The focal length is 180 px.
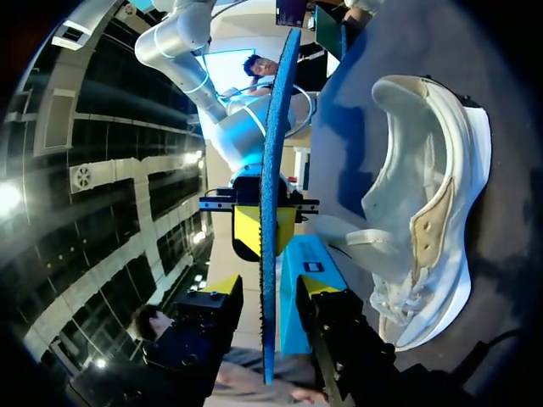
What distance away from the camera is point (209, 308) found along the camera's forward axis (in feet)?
0.221

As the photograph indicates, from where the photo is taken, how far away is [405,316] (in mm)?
99

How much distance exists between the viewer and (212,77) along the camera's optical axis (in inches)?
53.98

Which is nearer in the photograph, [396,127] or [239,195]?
[396,127]

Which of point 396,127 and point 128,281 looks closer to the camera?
point 396,127

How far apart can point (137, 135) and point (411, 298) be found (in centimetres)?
509.2

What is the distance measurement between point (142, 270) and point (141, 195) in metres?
1.999

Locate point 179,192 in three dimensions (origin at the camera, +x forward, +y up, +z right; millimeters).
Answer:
(5174, 465, -2874)

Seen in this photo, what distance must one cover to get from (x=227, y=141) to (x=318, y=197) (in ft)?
1.707

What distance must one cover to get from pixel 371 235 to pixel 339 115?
1.737ft

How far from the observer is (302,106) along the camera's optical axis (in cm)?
173.1

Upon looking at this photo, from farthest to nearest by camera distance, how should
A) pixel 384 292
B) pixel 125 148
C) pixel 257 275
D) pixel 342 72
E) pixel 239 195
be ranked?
pixel 125 148
pixel 257 275
pixel 342 72
pixel 239 195
pixel 384 292

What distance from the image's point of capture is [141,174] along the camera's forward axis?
3.673m

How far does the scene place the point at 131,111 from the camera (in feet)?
9.407

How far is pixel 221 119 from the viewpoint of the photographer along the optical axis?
0.574 meters

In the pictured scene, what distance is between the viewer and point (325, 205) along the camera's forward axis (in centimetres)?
64.7

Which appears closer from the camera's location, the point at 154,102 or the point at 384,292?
the point at 384,292

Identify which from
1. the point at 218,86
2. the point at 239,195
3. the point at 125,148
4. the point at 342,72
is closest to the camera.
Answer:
the point at 239,195

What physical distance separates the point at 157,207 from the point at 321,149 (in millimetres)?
4924

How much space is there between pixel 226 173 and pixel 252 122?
84.51 inches

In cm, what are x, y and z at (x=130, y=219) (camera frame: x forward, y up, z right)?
(340.5, -28.4, -341.6)

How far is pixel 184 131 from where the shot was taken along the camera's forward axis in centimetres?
500.3

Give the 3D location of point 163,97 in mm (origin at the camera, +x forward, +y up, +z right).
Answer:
(3758, 3184, -3074)
